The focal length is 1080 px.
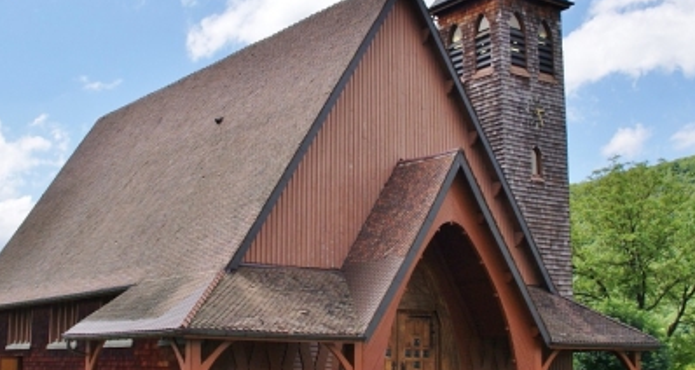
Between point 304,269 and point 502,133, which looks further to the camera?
point 502,133

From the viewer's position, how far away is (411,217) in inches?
800

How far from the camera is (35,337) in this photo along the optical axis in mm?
26820

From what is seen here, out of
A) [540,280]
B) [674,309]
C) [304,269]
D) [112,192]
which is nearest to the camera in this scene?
[304,269]

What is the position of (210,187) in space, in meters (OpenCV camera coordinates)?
(-2.92, 0.06, 22.97)

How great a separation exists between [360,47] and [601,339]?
7.63 m

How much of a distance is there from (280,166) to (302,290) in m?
2.56

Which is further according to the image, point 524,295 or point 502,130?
point 502,130

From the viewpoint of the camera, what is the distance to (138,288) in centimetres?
2104

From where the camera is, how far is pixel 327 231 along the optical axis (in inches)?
835

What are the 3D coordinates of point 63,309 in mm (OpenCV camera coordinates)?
(-6597, 2901, 25125)

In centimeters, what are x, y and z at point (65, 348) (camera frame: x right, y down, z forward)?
(-635, 367, 2436)

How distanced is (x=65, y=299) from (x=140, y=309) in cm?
567

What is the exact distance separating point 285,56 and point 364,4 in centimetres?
265

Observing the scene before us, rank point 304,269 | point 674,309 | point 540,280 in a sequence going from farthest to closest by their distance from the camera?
point 674,309, point 540,280, point 304,269

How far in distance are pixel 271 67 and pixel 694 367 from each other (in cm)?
1902

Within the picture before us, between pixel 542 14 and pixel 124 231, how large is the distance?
1366 cm

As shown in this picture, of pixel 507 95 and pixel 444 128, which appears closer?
pixel 444 128

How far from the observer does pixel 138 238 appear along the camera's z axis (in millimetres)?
23858

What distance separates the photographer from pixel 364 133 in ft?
73.5

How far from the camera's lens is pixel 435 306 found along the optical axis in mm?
22564

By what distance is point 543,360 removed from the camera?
853 inches

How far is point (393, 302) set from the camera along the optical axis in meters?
19.1
